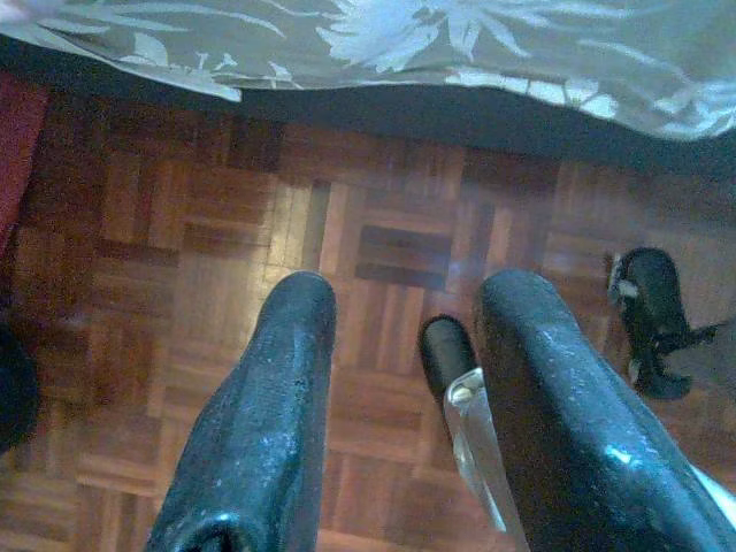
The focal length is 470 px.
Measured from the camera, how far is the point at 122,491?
72.7 cm

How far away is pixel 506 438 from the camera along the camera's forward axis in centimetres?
8.3

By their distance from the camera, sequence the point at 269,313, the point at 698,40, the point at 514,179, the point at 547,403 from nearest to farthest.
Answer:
the point at 547,403 → the point at 269,313 → the point at 698,40 → the point at 514,179

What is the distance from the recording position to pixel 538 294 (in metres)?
0.086

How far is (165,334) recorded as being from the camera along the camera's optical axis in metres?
0.699

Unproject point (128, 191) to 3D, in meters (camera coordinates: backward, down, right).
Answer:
(-0.689, -0.129, -0.364)

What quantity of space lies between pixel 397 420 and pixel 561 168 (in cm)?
43.2

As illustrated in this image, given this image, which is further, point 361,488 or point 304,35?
point 361,488

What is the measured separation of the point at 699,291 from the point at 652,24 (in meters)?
0.523

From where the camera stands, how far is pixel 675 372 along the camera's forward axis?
57.7 centimetres

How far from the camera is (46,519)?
74.7 centimetres

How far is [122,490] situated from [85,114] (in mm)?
582

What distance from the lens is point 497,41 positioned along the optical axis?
0.288 metres

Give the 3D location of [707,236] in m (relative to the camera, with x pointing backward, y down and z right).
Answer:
(-0.644, -0.058, 0.474)

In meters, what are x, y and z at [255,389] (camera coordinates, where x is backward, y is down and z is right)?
(-0.062, 0.015, -0.015)

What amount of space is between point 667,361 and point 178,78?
2.062 ft

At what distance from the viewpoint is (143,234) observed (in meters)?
0.691

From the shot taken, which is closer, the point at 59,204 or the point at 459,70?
the point at 459,70

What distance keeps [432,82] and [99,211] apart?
581 millimetres

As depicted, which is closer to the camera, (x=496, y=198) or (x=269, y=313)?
(x=269, y=313)

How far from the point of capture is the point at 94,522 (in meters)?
0.738

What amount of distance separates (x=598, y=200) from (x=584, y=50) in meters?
0.418

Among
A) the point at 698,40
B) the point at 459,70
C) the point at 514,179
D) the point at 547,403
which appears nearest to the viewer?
the point at 547,403
